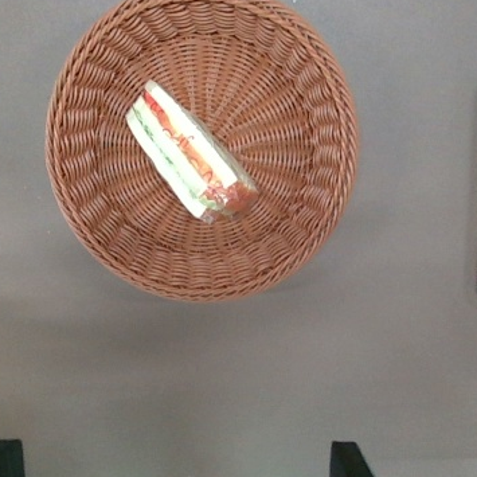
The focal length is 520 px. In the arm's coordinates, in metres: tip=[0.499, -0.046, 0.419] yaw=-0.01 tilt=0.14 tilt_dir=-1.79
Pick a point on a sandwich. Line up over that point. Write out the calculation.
Sandwich: at (188, 152)
Going straight down, the gripper lands at: (216, 218)
Offset right in the image ≈ -0.020 m
Offset up in the image ≈ 0.074 m
Image right, in the arm's axes = (cos(yaw), sin(yaw)) = (cos(-0.01), sin(-0.01)) = (1.000, -0.010)
Image up, in the arm's axes = (-sin(yaw), cos(yaw)) = (0.010, 1.000)
Move = offset right × image right + offset up × image up = -0.020 × (1.000, -0.010) + 0.074 × (0.010, 1.000) = (-0.019, 0.074) m
New position = tip + move = (0.499, -0.046) + (-0.019, 0.074) = (0.480, 0.028) m
Distance to move = √((-0.019)² + 0.074²) = 0.076 m
Already lined up (within 0.02 m)? 0.076 ≥ 0.02, so no
